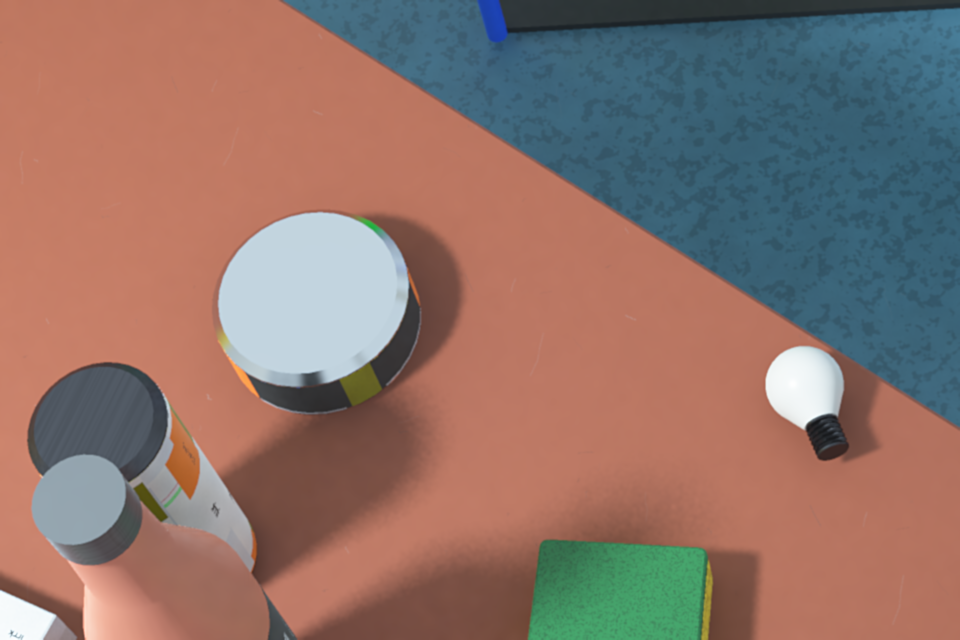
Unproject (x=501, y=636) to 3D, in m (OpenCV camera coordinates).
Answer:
(0.009, 0.126, 0.884)

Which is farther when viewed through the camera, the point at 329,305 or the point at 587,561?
the point at 329,305

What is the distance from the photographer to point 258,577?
3.001 ft

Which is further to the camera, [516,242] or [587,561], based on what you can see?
[516,242]

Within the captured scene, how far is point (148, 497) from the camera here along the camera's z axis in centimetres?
81.3

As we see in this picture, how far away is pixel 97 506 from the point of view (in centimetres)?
68.0

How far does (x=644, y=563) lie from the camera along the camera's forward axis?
2.813ft

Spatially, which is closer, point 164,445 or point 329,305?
point 164,445

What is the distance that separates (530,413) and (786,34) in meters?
0.920

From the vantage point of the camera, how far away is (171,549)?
28.35 inches

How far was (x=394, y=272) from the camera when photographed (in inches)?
36.67

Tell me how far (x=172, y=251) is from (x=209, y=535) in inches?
10.19

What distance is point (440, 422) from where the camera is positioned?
3.064 ft

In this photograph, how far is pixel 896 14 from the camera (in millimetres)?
1771

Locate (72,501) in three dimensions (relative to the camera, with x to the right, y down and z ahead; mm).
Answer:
(-125, 56, 682)

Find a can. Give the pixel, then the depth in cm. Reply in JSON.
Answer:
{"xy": [317, 311], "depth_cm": 92.9}

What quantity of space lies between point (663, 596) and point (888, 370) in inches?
31.97

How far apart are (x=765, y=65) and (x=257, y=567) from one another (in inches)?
37.77
